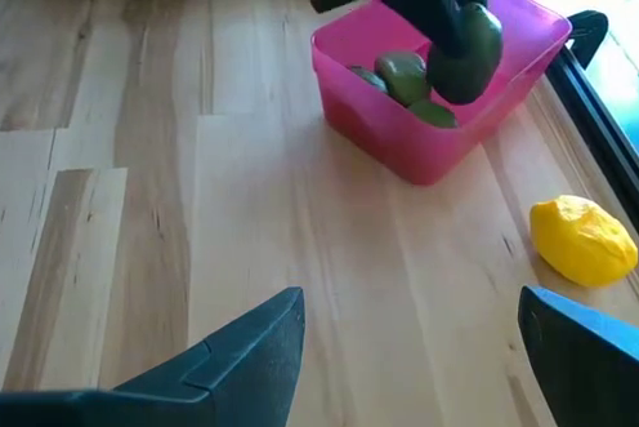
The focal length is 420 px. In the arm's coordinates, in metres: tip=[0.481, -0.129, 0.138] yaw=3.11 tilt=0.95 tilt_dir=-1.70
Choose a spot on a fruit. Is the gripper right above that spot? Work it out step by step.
Fruit: at (470, 56)
Spot straight below the gripper: (367, 412)
Error right in the image ≈ 0.057 m
Error up in the image ≈ 0.209 m
Image right, in the arm's axes = (cos(yaw), sin(yaw)) = (cos(3.11), sin(3.11)) = (-1.000, 0.032)
Image up, in the arm's axes = (-sin(yaw), cos(yaw)) = (-0.032, -1.000)
Move = error right * image right + error up * image up = 0.057 * (-1.000, 0.032) + 0.209 * (-0.032, -1.000) = (-0.064, -0.207) m
New position = tip + move = (0.481, -0.129) + (-0.064, -0.207) = (0.417, -0.336) m
Length of the move = sqrt((-0.064)^2 + (-0.207)^2) = 0.217 m
Lined up (within 0.02 m)? 0.217 >= 0.02, so no
